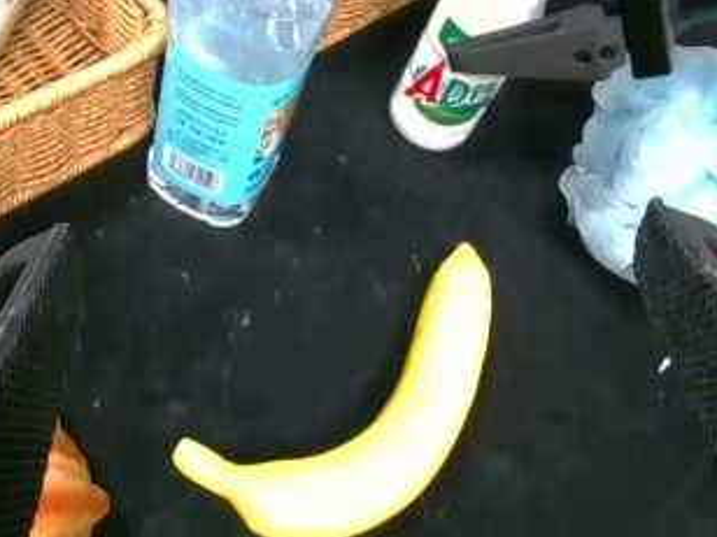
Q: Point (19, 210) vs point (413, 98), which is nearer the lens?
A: point (19, 210)
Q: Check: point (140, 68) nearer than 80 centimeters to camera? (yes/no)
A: yes
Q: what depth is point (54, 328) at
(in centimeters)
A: 11.0 centimeters
